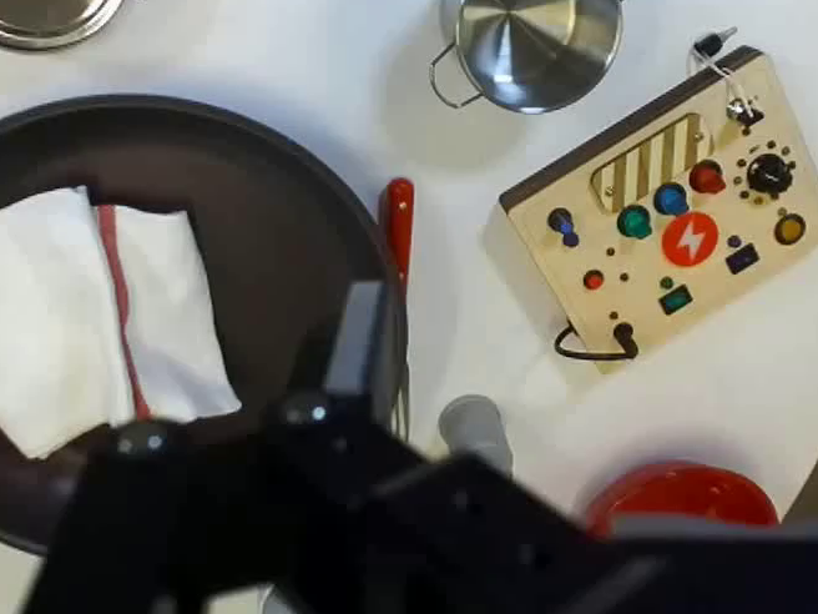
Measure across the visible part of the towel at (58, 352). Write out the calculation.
Physical size ≈ 15.2 cm
Edge pixels: (18, 202), (80, 435)
Size in the image = sqrt((80 - 18)^2 + (435 - 202)^2) = 241 px
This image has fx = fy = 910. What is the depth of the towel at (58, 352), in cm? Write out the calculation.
Depth = focal length * physical size / size in the image = 910 * 15.2 / 241 = 57.4 cm
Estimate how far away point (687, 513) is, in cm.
67.2
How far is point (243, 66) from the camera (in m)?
0.541
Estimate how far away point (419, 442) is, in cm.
64.9
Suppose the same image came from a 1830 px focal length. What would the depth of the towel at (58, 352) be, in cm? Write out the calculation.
Depth = focal length * physical size / size in the image = 1830 * 15.2 / 241 = 115.4 cm
